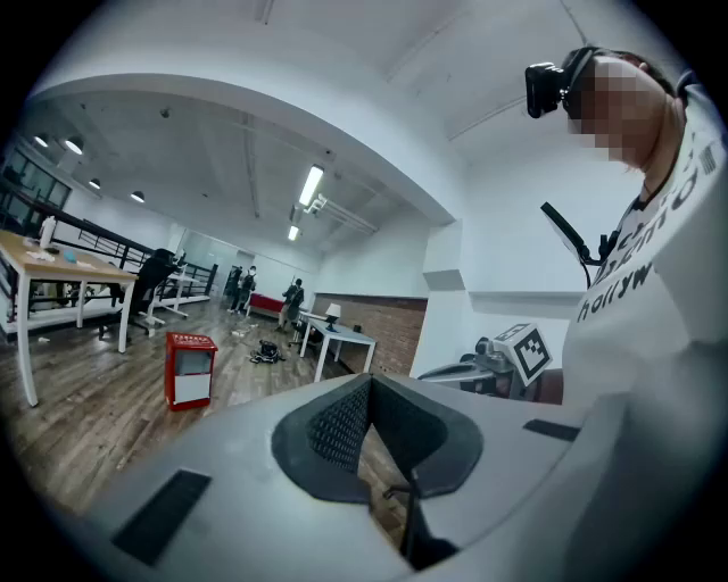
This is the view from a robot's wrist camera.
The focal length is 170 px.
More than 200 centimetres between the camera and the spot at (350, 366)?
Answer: Yes
